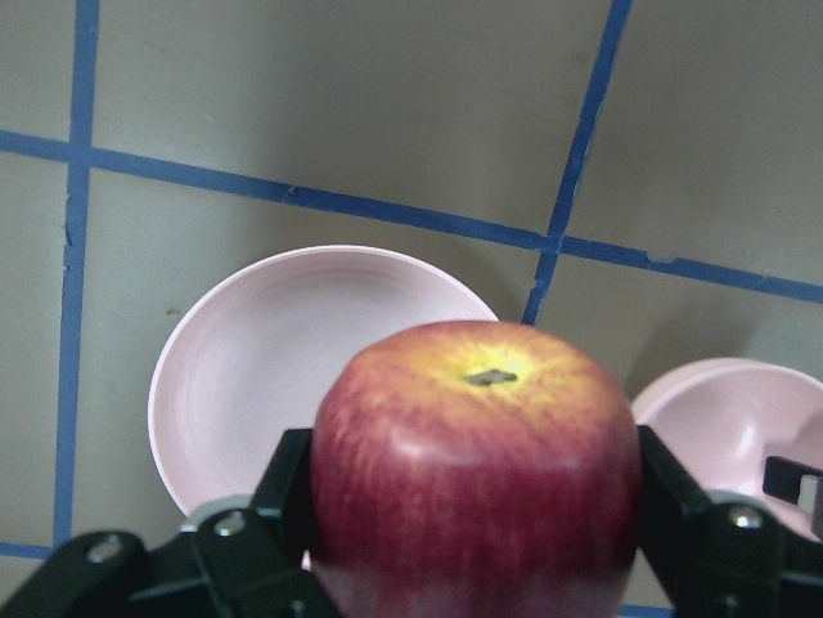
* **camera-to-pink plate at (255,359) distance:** 31.9 cm
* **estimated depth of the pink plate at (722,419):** 35.3 cm
